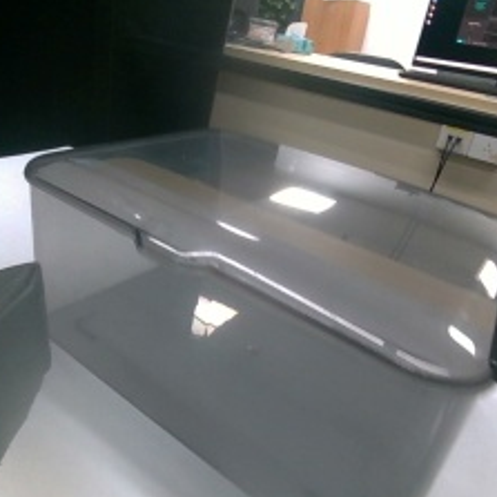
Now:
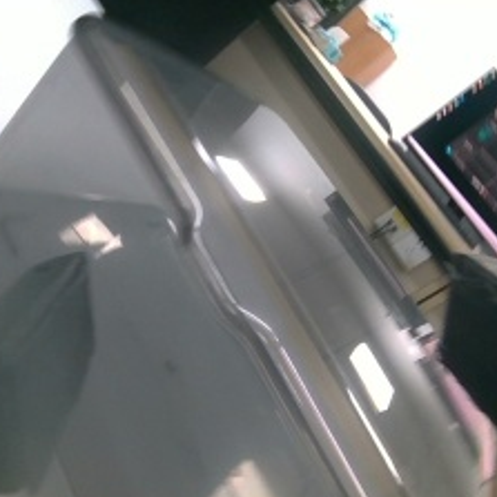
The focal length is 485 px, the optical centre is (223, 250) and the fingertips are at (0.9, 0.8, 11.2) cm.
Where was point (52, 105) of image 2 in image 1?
[51, 228]
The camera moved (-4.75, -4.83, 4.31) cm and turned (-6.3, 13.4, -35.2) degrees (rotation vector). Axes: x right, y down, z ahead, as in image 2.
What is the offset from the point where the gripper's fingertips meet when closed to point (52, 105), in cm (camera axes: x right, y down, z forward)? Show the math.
Match in image 1: (51, 228)
Lens distortion: small
Corrected for the turn = (51, 228) rotated by (6.3, -13.4, 35.2) degrees = (-19, 26)
Shift in y = 26 - 105 = -79 px
Pixels from centre = 26 - 250 = -224 px
Depth = (focal length * move down - pixels from centre * move ahead) / shift = (485 * (-4.83) - (-224) * 4.31) / (-79) = (-2342.55 - (-965.44)) / (-79) = -1377.11 / (-79) = 17.4 cm
Right of the camera = (x - centre x) * depth / focal length = (52 - 223) * 17.4 / 485 = -6.1 cm
Down from the camera = (y - centre y) * depth / focal length = (105 - 250) * 17.4 / 485 = -5.2 cm
From the fingertips = (right, down, depth) - fingertips = (-6.1, -5.2, 17.4) - (0.9, 0.8, 11.2) = (-7.0, -6.0, 6.2) cm
Between the fingers? no
